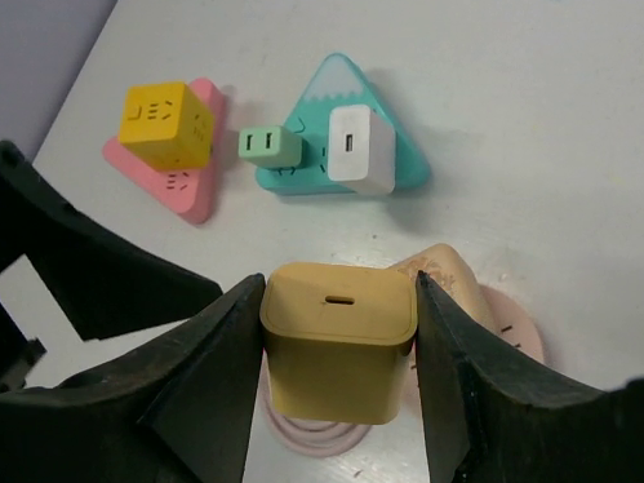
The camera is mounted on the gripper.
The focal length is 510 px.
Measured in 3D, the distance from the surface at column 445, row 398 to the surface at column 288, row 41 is fifty-one centimetres.
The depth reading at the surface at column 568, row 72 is thirty-eight centimetres.
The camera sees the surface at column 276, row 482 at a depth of forty centimetres.
